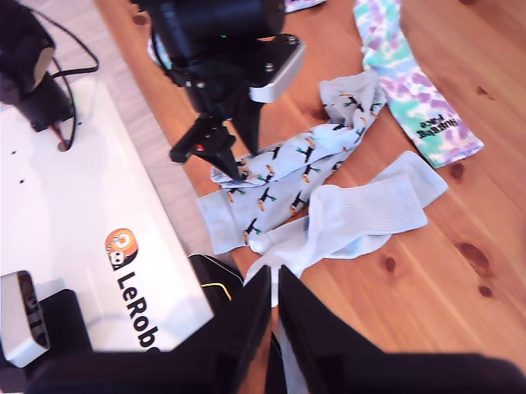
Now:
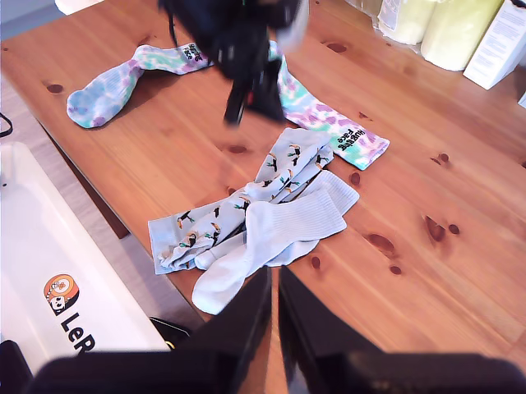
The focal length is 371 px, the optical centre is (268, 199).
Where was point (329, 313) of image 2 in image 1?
on the gripper
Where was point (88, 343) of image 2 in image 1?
[140, 306]
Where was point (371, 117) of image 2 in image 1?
[493, 95]
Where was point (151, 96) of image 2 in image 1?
hidden
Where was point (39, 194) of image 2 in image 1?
[111, 138]
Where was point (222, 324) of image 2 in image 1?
on the gripper
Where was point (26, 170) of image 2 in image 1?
[101, 110]
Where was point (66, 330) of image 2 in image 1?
[122, 288]
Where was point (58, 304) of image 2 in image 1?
[117, 260]
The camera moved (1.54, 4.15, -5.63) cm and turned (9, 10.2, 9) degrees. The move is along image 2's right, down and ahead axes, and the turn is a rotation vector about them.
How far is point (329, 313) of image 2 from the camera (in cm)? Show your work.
In image 1: it moves with the camera, so can't triangulate
Depth by eye ≈ 9.6 cm
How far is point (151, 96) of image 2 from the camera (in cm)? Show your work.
In image 1: hidden, so can't triangulate
Depth by eye ≈ 64.7 cm
